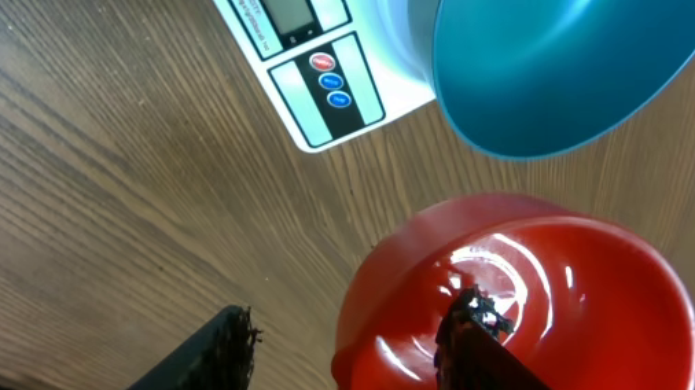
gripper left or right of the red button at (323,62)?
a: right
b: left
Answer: a
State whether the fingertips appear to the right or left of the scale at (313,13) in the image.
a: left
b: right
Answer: b
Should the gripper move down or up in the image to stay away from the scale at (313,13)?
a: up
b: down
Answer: b
